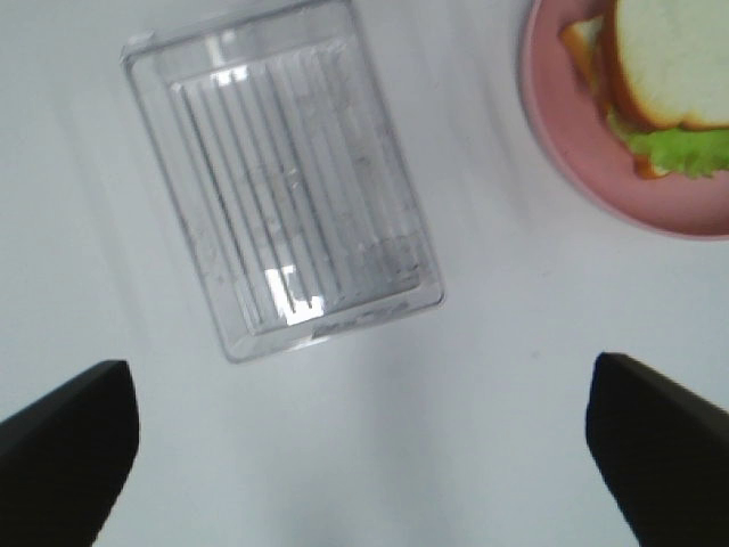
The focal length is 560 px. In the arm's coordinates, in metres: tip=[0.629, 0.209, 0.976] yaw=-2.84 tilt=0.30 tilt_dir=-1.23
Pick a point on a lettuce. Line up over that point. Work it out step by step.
Lettuce: pixel (695, 154)
Going straight down, the gripper lands at: (358, 272)
Gap right in the picture ≈ 0.200 m
Gap up in the picture ≈ 0.077 m
Picture right, in the arm's axes = (cos(yaw), sin(yaw)) = (cos(-2.84), sin(-2.84)) = (-0.955, -0.297)
Picture up, in the arm's axes = (-sin(yaw), cos(yaw)) = (0.297, -0.955)
Move = gap right · picture right + gap up · picture up = 0.200 · (-0.955, -0.297) + 0.077 · (0.297, -0.955) = (-0.168, -0.133) m
Goal = tip + move = (0.629, 0.209) + (-0.168, -0.133) = (0.461, 0.076) m
Distance to move = √((-0.168)² + (-0.133)²) = 0.214 m
Already lined up (within 0.02 m)? 0.214 ≥ 0.02, so no
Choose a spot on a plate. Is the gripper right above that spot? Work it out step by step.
Plate: pixel (674, 204)
Going straight down, the gripper lands at: (358, 272)
Gap right in the picture ≈ 0.199 m
Gap up in the picture ≈ 0.048 m
Picture right, in the arm's axes = (cos(yaw), sin(yaw)) = (cos(-2.84), sin(-2.84)) = (-0.955, -0.297)
Picture up, in the arm's axes = (-sin(yaw), cos(yaw)) = (0.297, -0.955)
Move = gap right · picture right + gap up · picture up = 0.199 · (-0.955, -0.297) + 0.048 · (0.297, -0.955) = (-0.176, -0.105) m
Goal = tip + move = (0.629, 0.209) + (-0.176, -0.105) = (0.453, 0.104) m
Distance to move = √((-0.176)² + (-0.105)²) = 0.205 m
Lined up (within 0.02 m)? 0.205 ≥ 0.02, so no
